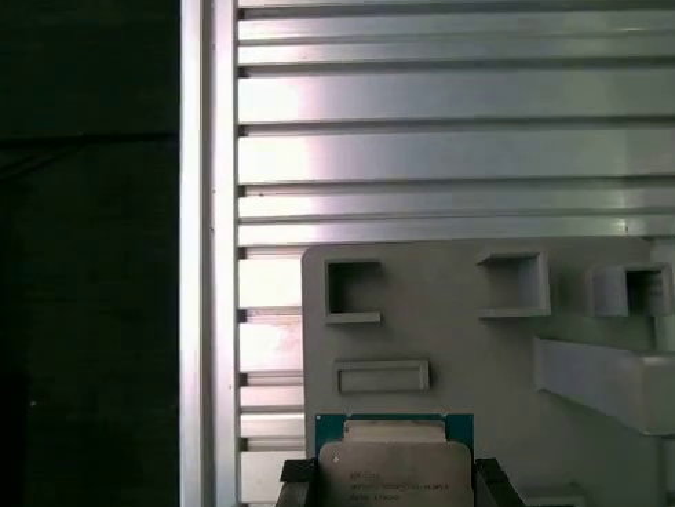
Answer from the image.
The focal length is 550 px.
Tell me if the cpu at column 391, row 484 is nearer to the camera than 0.08 metres. Format: JSON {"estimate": false}
Given 0.2 metres, is the grey plastic tray at column 474, row 346 nearer the camera than that? Format: JSON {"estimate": false}
What's the depth of the spot at pixel column 444, row 181 in this frame in m? No need to be exact. Format: JSON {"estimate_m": 0.35}
How much distance separates the camera from the spot at pixel column 300, row 55 in m? No need to be exact. Format: JSON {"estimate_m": 0.36}
The spot at pixel column 266, row 91: more than 0.3 metres from the lens or not? Format: JSON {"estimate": true}
Estimate depth: the spot at pixel column 98, row 255. Use m. No need to be exact. Format: JSON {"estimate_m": 1.21}
What depth does the camera see the spot at pixel column 241, row 387 at in m? No need to be exact. Format: JSON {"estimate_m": 0.34}
